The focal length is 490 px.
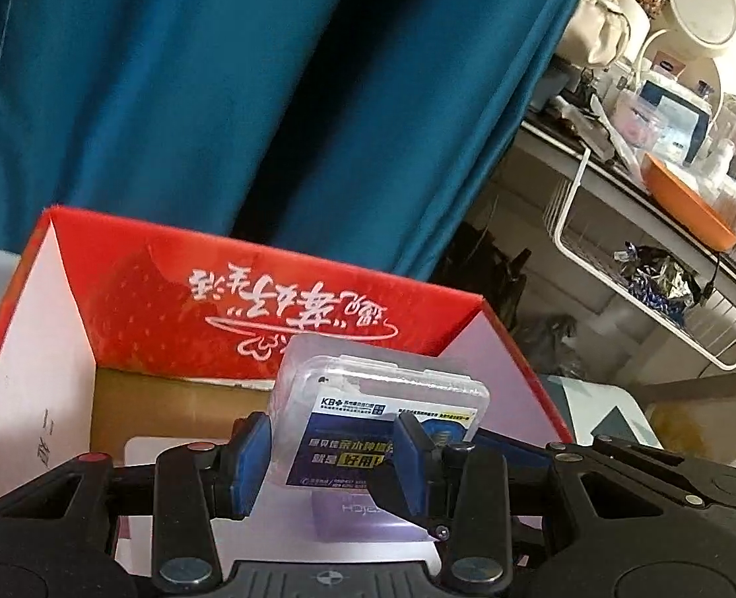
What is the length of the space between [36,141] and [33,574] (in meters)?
0.363

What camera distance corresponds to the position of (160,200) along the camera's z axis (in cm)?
36.0

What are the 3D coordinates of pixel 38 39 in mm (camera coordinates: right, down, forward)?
(-220, -179, 242)

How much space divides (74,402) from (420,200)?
0.327 meters

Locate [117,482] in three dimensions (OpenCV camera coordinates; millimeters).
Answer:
(-49, 36, 83)

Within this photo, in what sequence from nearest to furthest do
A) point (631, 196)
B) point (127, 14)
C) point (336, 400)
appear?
point (336, 400) → point (127, 14) → point (631, 196)

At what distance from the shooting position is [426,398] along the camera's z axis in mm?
160

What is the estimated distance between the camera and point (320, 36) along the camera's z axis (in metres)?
0.307

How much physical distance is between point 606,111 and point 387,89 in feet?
1.578

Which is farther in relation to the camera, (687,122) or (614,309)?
(614,309)

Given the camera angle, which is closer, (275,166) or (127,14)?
(127,14)

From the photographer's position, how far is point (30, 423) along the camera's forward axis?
0.543 ft

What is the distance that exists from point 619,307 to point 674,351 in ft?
0.623

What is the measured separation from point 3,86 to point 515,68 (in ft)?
1.398

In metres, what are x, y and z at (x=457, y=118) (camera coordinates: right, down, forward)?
(0.075, -0.148, 0.381)

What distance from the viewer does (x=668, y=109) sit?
64.1cm

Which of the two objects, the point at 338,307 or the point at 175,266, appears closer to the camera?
the point at 175,266

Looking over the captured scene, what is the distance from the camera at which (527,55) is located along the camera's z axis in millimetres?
396

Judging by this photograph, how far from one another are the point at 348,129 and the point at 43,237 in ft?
0.816

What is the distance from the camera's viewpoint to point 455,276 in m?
0.903

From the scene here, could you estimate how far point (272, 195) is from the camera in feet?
1.363

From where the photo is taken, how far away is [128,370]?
30.7 centimetres

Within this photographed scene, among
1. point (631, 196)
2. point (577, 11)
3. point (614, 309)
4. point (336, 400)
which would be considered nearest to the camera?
point (336, 400)
